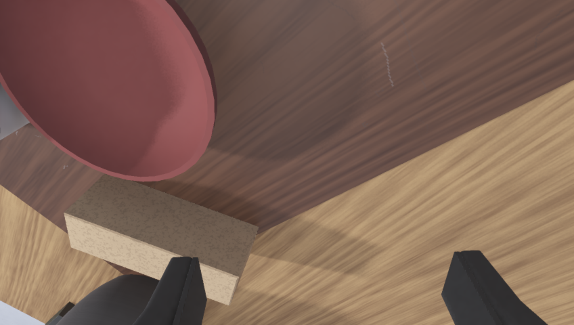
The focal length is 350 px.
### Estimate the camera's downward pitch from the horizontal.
~52°

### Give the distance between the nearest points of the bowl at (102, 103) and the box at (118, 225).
~0.033 m

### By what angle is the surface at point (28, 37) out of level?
~52°

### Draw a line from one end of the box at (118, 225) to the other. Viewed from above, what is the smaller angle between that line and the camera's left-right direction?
~15°

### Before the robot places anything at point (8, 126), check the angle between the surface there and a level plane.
~89°

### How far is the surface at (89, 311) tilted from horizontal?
~84°

